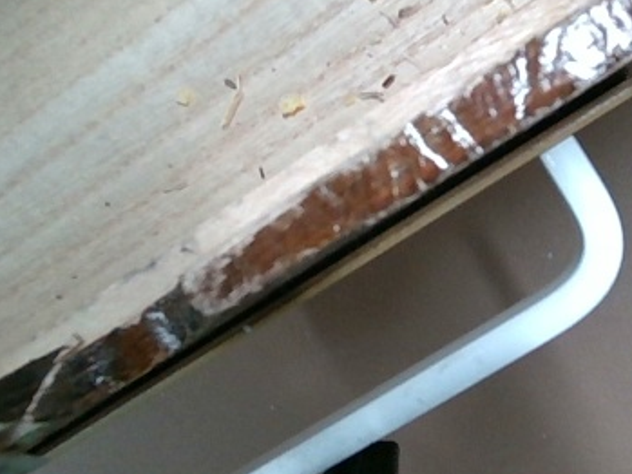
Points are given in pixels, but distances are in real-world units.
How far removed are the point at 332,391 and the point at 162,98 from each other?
0.159 m

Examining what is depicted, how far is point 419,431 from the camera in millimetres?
286

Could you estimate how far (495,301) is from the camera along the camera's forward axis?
0.275m

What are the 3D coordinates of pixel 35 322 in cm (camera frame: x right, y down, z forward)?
(-7.3, 2.2, 19.4)

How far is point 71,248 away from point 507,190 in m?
0.162

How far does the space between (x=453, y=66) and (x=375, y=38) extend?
0.020m

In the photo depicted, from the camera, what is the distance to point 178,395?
31.5 centimetres

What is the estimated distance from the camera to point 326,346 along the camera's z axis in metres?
0.296

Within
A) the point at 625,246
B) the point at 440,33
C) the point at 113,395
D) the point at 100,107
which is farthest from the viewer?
the point at 625,246

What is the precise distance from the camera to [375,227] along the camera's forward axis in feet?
0.317

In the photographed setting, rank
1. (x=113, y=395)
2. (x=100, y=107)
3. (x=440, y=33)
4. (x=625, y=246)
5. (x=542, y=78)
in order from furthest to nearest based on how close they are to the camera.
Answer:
(x=625, y=246), (x=100, y=107), (x=440, y=33), (x=113, y=395), (x=542, y=78)

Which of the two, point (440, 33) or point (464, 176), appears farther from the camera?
point (440, 33)

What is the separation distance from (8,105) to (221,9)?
6.2cm

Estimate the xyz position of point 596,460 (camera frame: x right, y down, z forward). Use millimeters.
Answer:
(110, 88, 266)

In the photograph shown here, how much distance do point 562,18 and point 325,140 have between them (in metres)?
0.090

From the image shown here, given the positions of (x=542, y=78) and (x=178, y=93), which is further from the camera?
(x=178, y=93)

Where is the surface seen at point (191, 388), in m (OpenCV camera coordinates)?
(-0.053, 0.065, 0.313)

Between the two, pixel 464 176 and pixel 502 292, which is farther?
pixel 502 292

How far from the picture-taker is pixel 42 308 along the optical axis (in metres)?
0.193

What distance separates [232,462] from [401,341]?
9.1cm

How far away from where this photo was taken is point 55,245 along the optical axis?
0.625ft

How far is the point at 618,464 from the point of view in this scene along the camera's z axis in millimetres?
263

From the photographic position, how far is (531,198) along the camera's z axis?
0.883 feet
